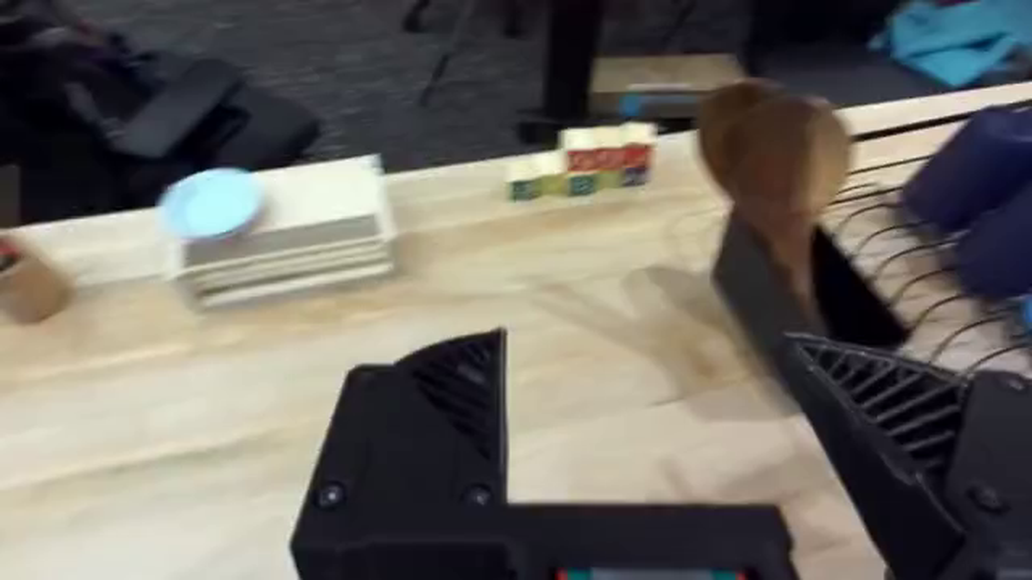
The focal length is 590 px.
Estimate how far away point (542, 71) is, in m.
2.27
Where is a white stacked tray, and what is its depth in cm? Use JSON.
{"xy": [292, 242], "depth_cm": 51.8}
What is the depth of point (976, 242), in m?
0.54
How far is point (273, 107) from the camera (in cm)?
138.0
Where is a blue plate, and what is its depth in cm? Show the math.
Location: (212, 200)
Edges: (161, 213), (264, 196)
Size in the image = √((264 − 161)² + (213 − 196)²) = 104 px
Physical size ≈ 8.4 cm
Distance from the camera = focal length × physical size ÷ size in the image = 590 × 8.4 ÷ 104 = 47.7 cm
